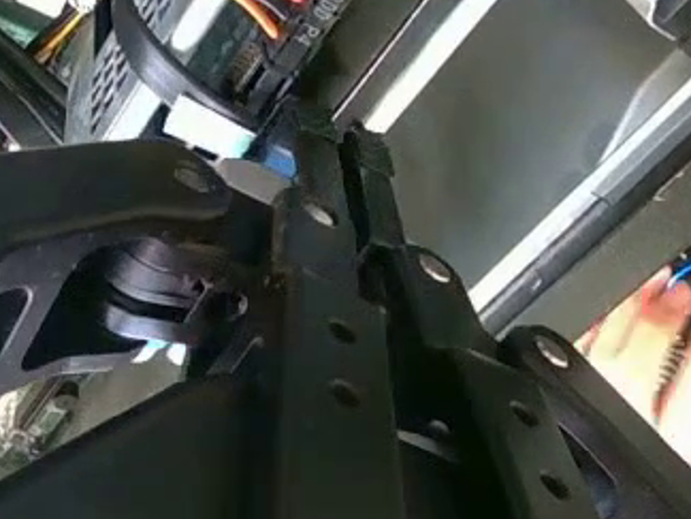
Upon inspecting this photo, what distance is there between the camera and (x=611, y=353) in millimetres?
430

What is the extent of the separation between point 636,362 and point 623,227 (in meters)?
0.272

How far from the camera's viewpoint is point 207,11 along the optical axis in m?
0.147

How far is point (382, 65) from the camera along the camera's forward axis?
6.15 inches

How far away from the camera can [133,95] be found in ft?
0.523

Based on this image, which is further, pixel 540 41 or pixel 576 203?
pixel 540 41

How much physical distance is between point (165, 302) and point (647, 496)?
2.48 inches

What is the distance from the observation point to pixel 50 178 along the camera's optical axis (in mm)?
93

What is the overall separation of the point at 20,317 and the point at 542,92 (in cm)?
15.5

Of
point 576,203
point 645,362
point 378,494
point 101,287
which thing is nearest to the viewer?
point 378,494

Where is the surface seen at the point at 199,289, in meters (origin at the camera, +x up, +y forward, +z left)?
(-0.004, 0.110, 0.019)

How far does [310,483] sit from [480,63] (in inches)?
7.48

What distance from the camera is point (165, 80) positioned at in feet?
0.494

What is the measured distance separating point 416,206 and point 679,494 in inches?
6.01

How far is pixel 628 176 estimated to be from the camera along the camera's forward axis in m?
0.167

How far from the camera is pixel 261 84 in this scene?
150mm

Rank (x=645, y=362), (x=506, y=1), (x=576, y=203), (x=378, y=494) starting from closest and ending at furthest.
(x=378, y=494)
(x=576, y=203)
(x=506, y=1)
(x=645, y=362)

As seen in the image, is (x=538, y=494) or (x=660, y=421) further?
(x=660, y=421)

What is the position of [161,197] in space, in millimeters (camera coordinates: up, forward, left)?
(8, 102, 23)

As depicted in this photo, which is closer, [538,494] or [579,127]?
[538,494]

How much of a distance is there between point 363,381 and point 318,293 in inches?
0.54

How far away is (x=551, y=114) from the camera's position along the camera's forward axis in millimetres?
209

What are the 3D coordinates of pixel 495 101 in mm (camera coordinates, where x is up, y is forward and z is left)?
(43, 230, -40)
